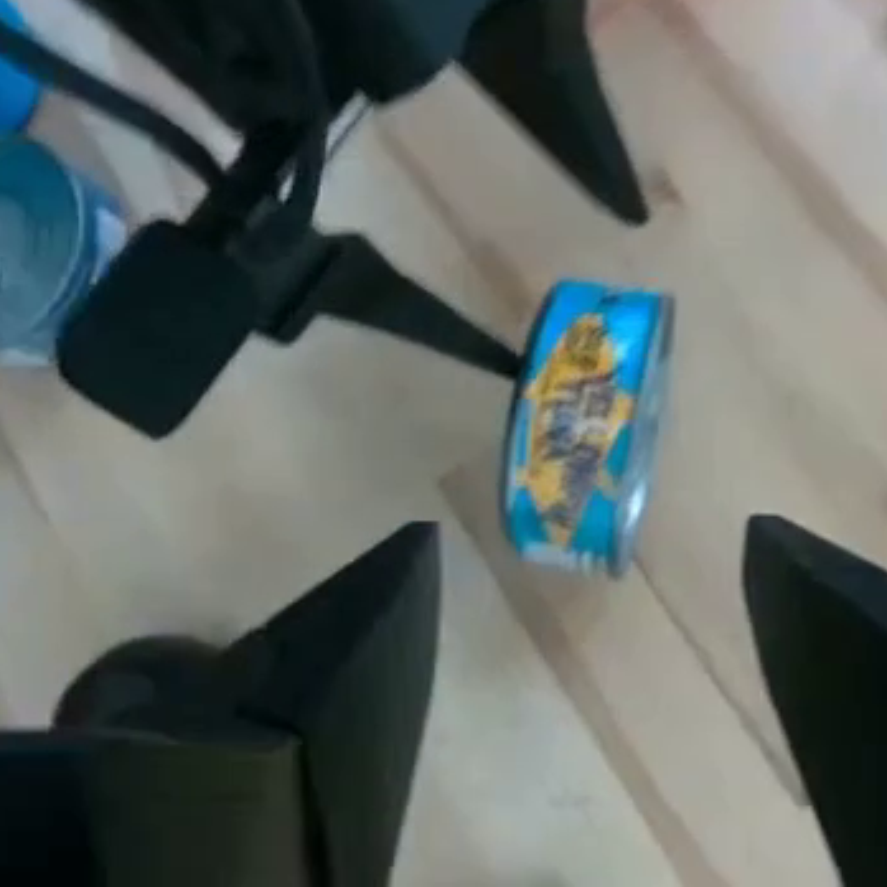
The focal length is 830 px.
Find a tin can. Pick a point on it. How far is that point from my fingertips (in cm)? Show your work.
Where the fingertips would meet: at (612, 564), depth ≈ 10.9 cm
Tin can: at (590, 392), depth ≈ 20.6 cm
Ahead = object depth - fingertip depth = 20.6 - 10.9 = 9.7 cm
Right of the fingertips ≈ 0.4 cm
Down from the fingertips ≈ -2.6 cm
Total distance = sqrt(ahead^2 + right^2 + down^2) = sqrt(9.7^2 + 0.4^2 + (-2.6)^2) = 10.1 cm
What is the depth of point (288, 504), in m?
0.299
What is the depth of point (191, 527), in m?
0.302
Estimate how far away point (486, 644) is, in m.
0.282
